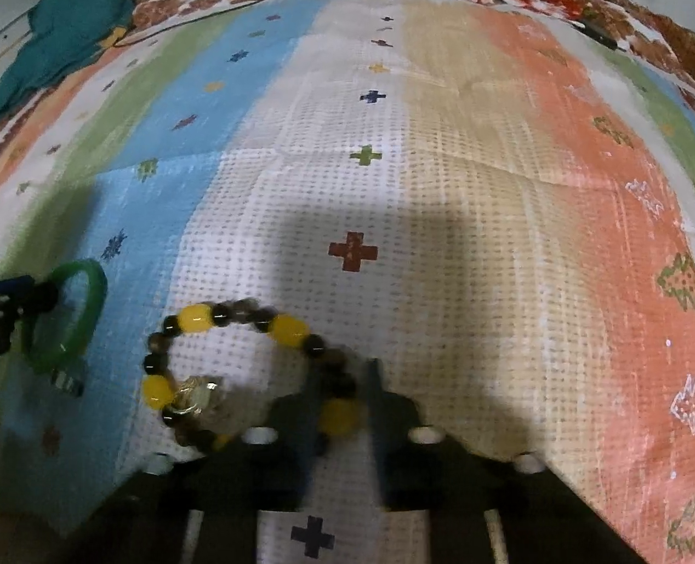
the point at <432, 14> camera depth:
306 mm
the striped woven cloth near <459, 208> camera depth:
147 mm
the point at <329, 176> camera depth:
162 mm
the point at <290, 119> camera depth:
191 mm
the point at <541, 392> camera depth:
107 mm
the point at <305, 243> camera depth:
144 mm
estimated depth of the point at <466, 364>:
115 mm
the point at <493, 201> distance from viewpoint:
148 mm
